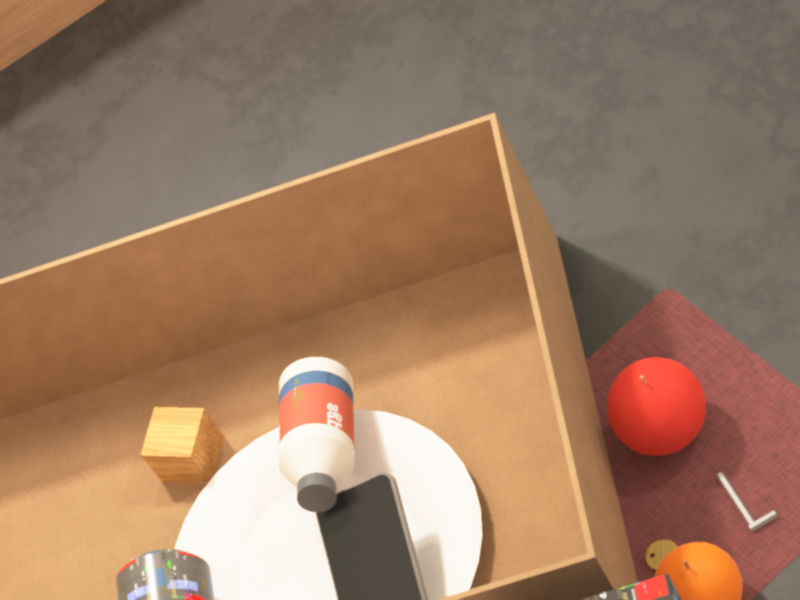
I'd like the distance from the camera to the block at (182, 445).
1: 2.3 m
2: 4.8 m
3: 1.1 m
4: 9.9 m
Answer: 1
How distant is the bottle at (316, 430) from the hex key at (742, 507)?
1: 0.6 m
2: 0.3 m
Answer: 2
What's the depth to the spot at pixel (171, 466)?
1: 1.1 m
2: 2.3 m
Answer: 2
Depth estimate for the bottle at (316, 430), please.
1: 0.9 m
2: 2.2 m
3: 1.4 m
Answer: 2
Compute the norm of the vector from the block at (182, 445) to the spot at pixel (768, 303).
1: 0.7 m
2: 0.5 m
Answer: 2
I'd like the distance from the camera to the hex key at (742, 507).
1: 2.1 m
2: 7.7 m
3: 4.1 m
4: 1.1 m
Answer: 1
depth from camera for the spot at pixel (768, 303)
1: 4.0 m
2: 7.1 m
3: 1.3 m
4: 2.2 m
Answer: 4
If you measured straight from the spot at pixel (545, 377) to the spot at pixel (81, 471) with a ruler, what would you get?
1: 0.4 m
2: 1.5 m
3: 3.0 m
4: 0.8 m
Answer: 1
